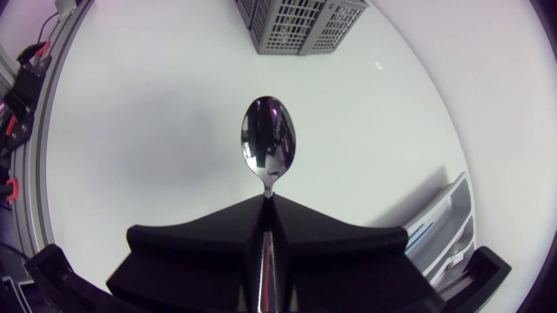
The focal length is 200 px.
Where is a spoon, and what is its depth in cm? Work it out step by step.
Location: (267, 126)
Opposite edges: (242, 147), (294, 147)
Span in pixels = 294 − 242 = 52 px
Real span ≈ 2.5 cm
Depth = focal length × real span / span in pixels = 200 × 2.5 / 52 = 9.6 cm
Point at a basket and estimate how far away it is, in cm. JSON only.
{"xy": [297, 26], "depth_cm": 22.6}
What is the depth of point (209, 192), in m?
0.195
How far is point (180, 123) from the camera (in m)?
0.211
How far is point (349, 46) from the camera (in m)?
0.339
